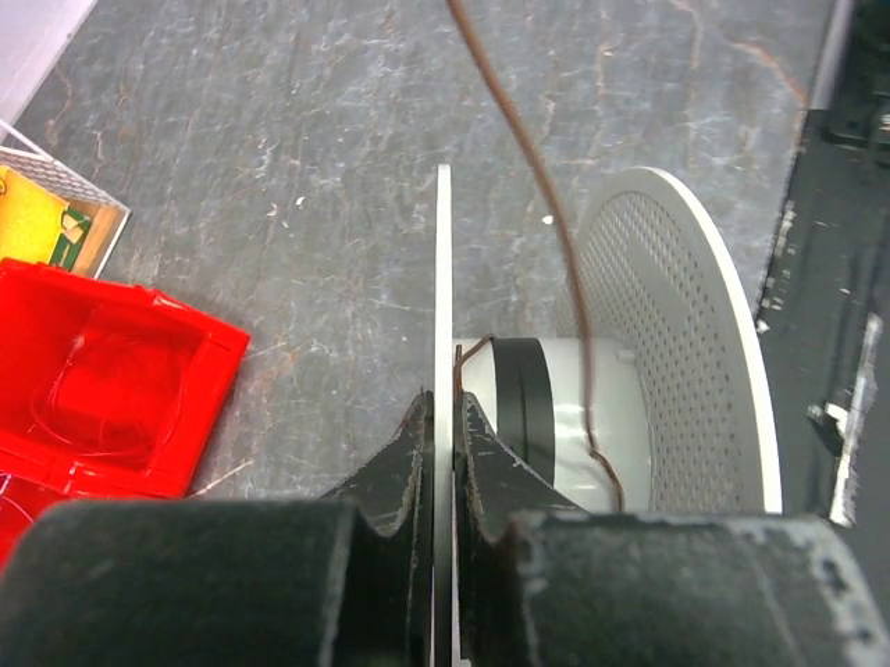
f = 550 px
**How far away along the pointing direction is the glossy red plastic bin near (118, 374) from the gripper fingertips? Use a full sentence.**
Along the gripper's pointing direction, the glossy red plastic bin near (118, 374) lies ahead of the fingertips by 17.1 centimetres.

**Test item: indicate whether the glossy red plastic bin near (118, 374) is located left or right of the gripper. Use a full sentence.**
Horizontally, the glossy red plastic bin near (118, 374) is offset from the gripper to the left.

